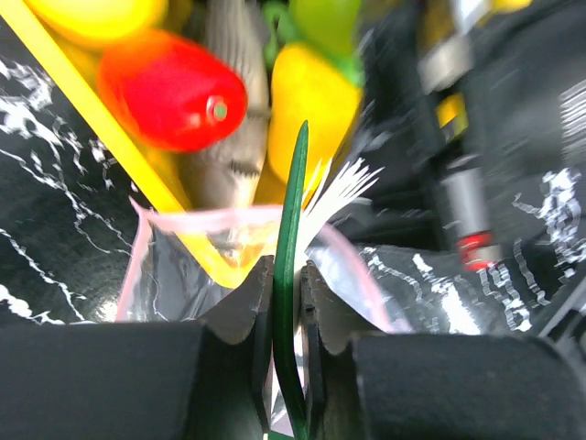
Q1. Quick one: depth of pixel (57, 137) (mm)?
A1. 229 mm

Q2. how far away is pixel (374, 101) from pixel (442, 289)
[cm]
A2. 26.9 cm

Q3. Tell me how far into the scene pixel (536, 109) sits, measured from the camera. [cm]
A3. 10.3 cm

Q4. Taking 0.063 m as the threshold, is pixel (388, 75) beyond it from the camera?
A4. yes

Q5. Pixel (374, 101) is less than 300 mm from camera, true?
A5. yes

